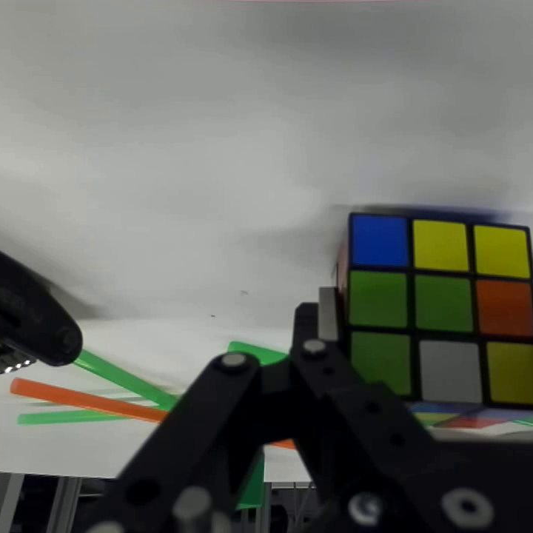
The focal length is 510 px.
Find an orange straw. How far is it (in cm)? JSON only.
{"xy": [25, 387], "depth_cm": 23.9}
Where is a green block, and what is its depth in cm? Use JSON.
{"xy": [377, 287], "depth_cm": 14.7}
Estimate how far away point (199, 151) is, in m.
0.134
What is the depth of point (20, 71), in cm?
11.2
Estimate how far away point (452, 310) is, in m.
0.146
